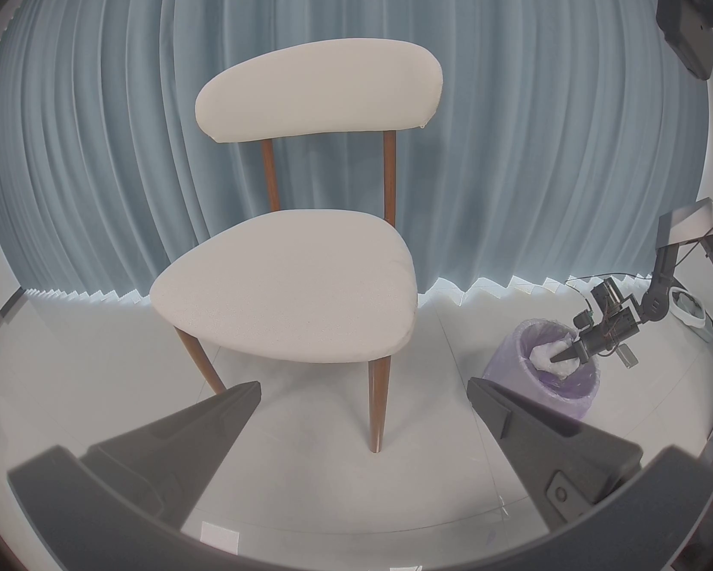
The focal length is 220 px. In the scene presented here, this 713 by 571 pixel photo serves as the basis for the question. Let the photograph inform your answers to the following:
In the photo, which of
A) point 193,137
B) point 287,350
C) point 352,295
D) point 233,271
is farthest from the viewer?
point 193,137

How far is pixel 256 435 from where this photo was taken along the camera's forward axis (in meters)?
0.493

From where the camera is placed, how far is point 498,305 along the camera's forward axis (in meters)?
0.851

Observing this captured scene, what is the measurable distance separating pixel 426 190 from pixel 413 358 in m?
0.535

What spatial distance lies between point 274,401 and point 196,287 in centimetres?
44.0

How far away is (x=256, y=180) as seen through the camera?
0.577m

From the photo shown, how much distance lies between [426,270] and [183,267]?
0.730m

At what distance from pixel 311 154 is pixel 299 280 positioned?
451 millimetres

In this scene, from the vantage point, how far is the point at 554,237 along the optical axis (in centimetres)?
74.6

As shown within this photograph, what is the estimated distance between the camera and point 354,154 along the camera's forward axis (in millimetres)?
614

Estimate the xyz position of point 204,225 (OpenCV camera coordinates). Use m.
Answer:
(-0.521, -0.199, 0.653)

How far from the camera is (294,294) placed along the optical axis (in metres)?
0.267

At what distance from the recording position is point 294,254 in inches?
13.33

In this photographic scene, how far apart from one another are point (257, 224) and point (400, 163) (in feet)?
1.556

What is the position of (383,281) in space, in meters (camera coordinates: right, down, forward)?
(0.034, -0.005, 0.282)

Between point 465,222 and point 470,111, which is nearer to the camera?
point 470,111

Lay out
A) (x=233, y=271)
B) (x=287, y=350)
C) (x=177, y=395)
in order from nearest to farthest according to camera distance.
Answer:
1. (x=287, y=350)
2. (x=233, y=271)
3. (x=177, y=395)

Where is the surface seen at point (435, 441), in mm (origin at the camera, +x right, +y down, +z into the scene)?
(196, 396, 480)

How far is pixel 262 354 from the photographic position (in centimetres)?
22.5

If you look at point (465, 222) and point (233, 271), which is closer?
point (233, 271)

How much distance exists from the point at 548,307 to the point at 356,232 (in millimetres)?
986

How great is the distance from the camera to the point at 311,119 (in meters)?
0.357

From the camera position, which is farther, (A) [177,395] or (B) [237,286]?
(A) [177,395]
